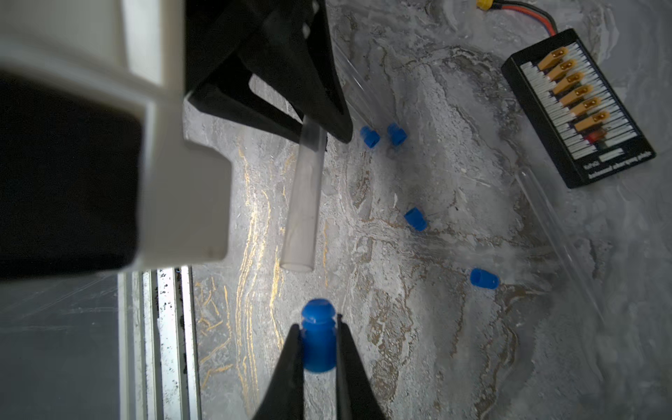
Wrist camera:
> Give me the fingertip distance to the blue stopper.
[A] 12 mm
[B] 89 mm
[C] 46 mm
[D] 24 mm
A
